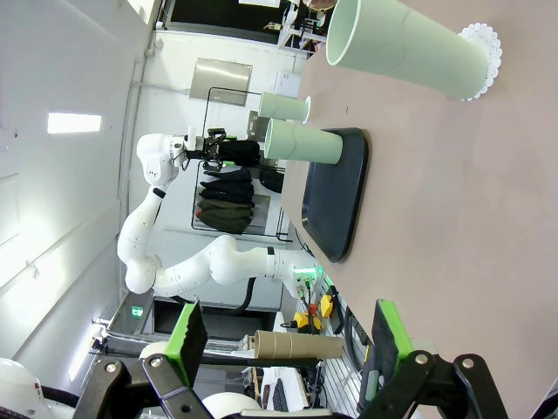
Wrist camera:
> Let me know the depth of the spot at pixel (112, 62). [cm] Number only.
284.6
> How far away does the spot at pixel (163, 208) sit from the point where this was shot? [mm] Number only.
4328
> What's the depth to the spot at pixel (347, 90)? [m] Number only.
0.666
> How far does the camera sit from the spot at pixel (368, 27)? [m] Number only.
0.220
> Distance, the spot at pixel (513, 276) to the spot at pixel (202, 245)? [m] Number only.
4.565
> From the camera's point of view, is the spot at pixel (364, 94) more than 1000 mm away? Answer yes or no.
No.
